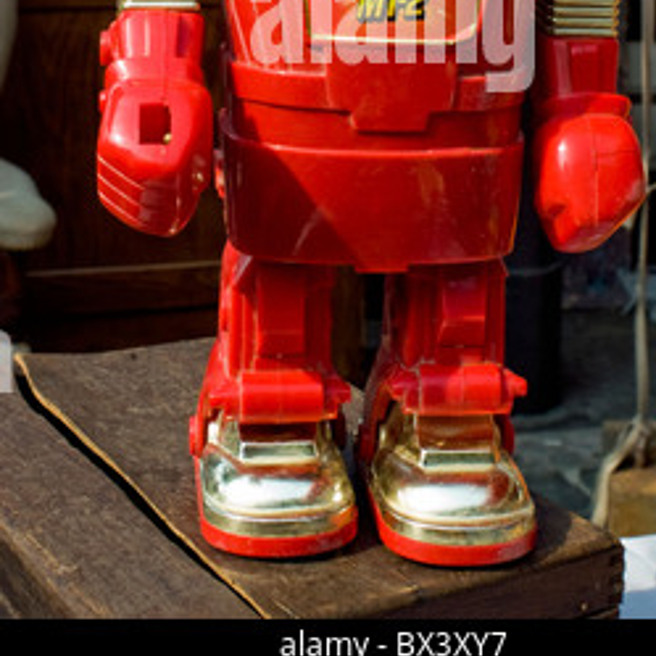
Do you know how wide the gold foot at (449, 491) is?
Approx. 4.7 cm

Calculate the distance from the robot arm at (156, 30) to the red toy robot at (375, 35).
Approx. 6.5 cm

